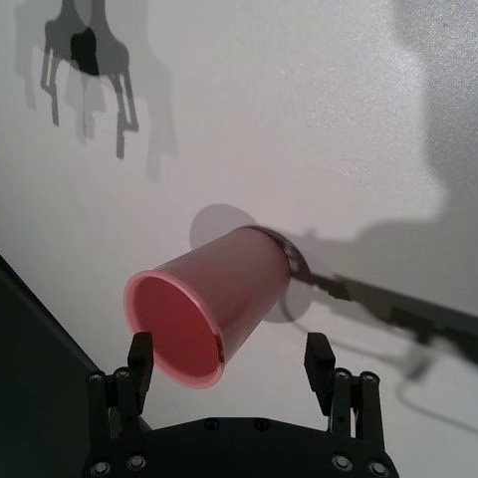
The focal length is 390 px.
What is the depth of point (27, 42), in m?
0.324
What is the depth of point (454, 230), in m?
0.174
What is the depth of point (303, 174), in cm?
21.1
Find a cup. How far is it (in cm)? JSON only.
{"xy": [202, 303], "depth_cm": 17.2}
